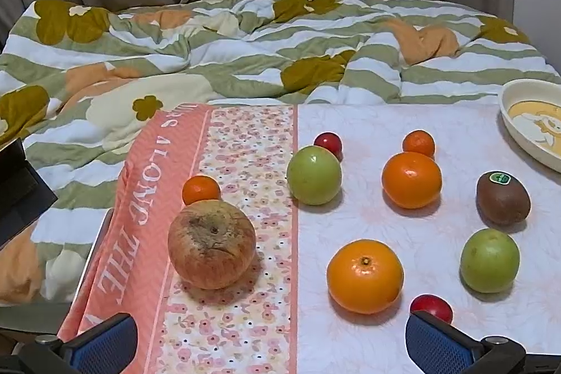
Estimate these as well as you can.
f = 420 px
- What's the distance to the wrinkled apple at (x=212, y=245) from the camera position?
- 31.0 centimetres
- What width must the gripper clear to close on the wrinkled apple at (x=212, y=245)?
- 6.8 centimetres
